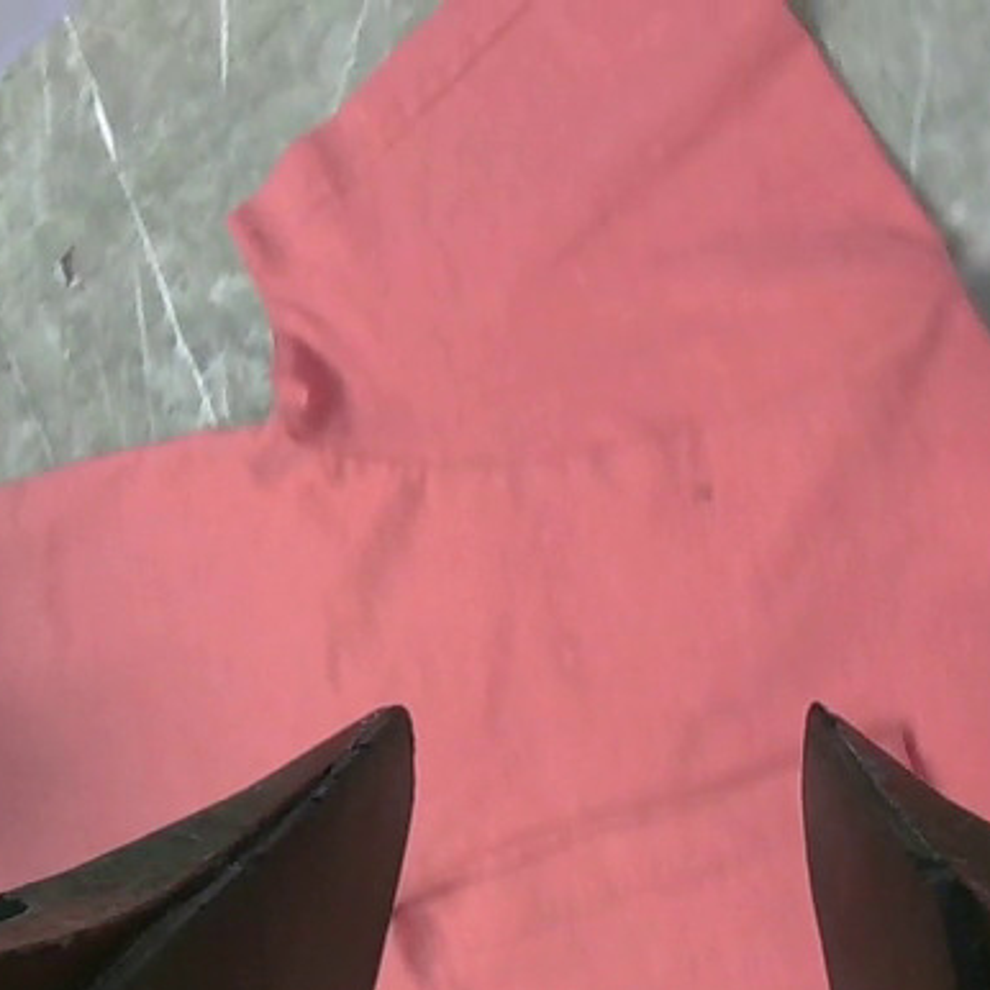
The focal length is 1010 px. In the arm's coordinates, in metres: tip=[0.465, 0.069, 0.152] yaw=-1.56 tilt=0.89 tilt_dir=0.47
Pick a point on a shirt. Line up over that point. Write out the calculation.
Shirt: pixel (570, 514)
Spot straight below the gripper: (871, 633)
Error right in the picture: about -0.093 m
Error up in the picture: about 0.031 m
Picture right, in the arm's axes = (cos(yaw), sin(yaw)) = (cos(-1.56), sin(-1.56)) = (0.011, -1.000)
Picture up, in the arm's axes = (-sin(yaw), cos(yaw)) = (1.000, 0.011)
Move = error right * picture right + error up * picture up = -0.093 * (0.011, -1.000) + 0.031 * (1.000, 0.011) = (0.030, 0.093) m
Goal = tip + move = (0.465, 0.069) + (0.030, 0.093) = (0.495, 0.162) m
Distance to move = sqrt(0.030^2 + 0.093^2) = 0.098 m
Lined up to begin with (within 0.02 m)? 0.098 >= 0.02, so no
